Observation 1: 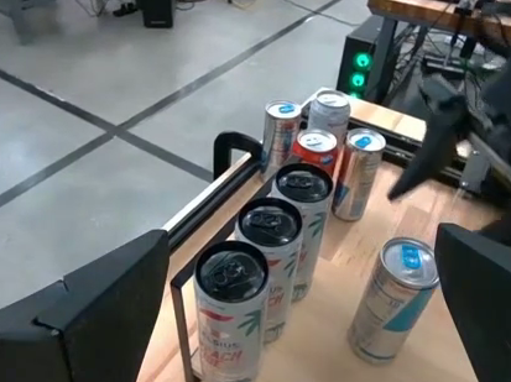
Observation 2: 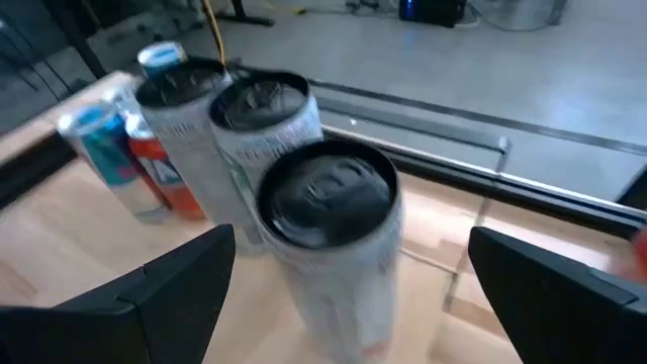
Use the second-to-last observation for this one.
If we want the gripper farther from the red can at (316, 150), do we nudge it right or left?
left
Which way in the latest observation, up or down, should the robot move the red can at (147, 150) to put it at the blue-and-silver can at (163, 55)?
up
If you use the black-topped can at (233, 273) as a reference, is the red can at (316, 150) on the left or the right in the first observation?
right
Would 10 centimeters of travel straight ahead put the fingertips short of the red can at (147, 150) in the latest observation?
yes
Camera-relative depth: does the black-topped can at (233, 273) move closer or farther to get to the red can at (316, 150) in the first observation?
farther
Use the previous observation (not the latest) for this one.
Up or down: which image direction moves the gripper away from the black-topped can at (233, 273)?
up
